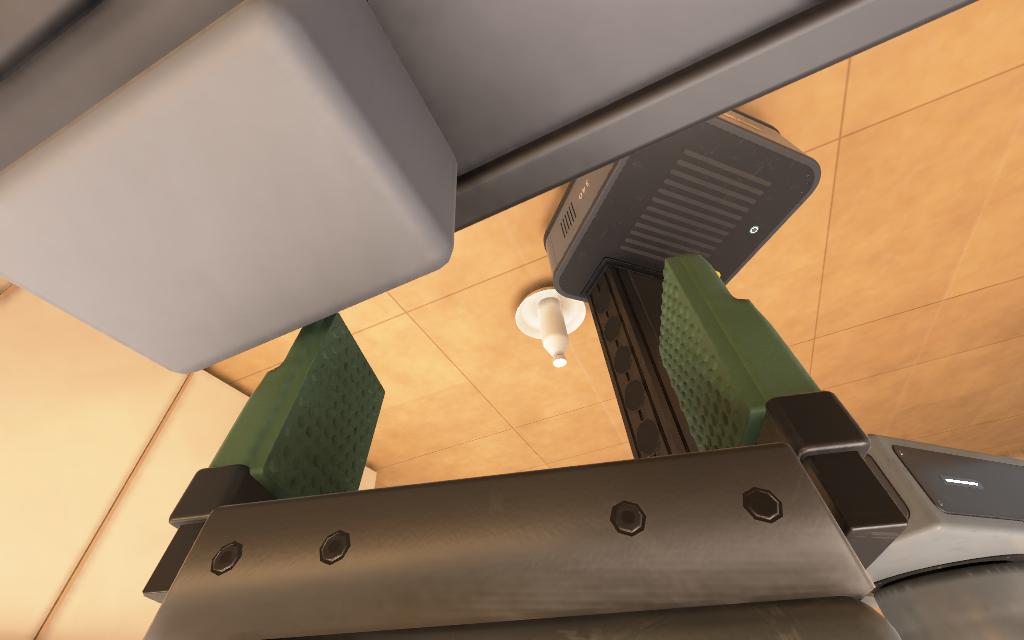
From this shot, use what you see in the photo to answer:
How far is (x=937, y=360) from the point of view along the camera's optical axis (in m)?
1.880

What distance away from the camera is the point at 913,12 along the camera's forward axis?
0.327ft

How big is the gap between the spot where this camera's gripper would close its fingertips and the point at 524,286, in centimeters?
126.3

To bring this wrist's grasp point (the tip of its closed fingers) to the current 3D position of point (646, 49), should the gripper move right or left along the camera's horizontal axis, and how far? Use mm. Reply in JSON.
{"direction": "right", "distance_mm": 36}

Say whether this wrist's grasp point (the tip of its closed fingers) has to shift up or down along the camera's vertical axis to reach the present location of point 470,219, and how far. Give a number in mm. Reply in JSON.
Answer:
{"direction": "up", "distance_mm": 36}

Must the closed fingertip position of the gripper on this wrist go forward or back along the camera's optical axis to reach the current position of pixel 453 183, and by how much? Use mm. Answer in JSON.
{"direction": "back", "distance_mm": 31}

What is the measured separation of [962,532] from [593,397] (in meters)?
1.585

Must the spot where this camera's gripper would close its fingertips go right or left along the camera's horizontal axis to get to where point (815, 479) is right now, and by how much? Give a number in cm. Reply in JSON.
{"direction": "right", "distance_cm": 4.9}

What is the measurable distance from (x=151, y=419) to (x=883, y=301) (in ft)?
8.479

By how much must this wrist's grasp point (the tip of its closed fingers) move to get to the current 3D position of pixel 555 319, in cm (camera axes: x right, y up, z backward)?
(14.2, 0.6, -121.6)

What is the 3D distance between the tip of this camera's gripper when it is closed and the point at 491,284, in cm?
124.9

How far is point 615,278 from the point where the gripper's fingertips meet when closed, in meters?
0.879

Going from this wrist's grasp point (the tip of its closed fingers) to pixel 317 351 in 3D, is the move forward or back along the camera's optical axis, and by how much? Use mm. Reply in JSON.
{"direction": "back", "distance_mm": 20}

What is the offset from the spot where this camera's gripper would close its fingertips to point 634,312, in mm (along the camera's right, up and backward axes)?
(266, 20, -770)

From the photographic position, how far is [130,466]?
1.235m

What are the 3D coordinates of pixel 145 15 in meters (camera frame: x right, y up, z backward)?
(-0.084, 0.070, -0.096)

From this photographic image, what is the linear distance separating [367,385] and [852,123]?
55.78 inches

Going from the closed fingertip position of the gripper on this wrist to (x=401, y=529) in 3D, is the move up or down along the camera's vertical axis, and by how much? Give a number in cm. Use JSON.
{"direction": "down", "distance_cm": 2.7}

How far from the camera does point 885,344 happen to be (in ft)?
5.791

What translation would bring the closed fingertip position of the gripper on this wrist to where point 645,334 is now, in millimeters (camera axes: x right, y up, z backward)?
(276, -26, -726)
